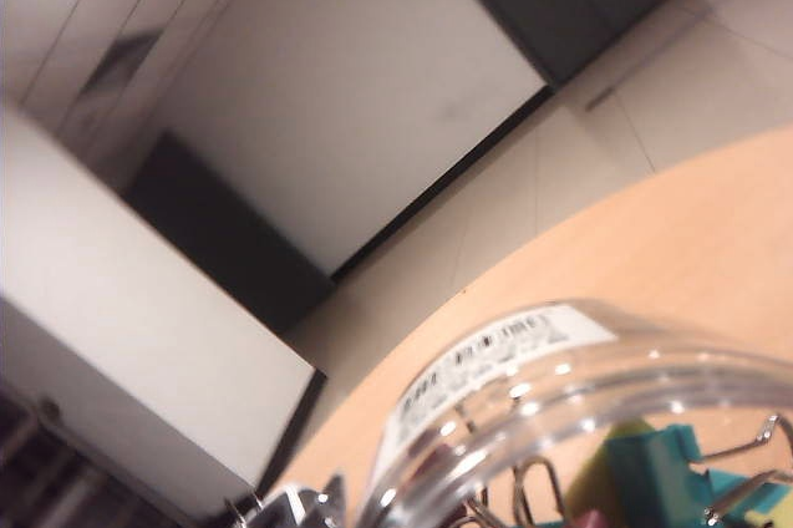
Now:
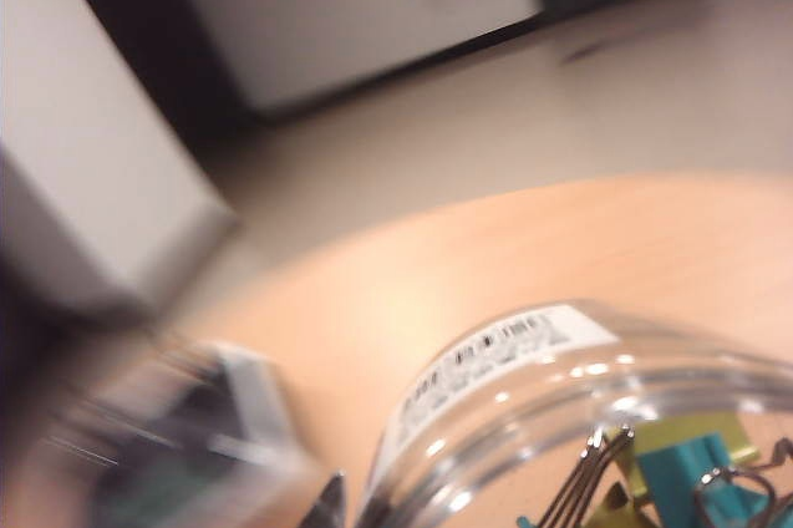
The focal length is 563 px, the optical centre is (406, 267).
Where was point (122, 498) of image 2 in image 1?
out of view
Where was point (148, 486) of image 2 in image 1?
out of view
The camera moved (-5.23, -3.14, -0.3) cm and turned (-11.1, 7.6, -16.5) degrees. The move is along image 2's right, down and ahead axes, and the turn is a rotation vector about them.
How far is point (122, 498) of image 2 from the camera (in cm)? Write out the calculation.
Match in image 1: out of view, so can't triangulate
Depth ≈ 37.1 cm
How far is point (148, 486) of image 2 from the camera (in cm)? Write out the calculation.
Match in image 1: out of view, so can't triangulate
Depth ≈ 36.8 cm
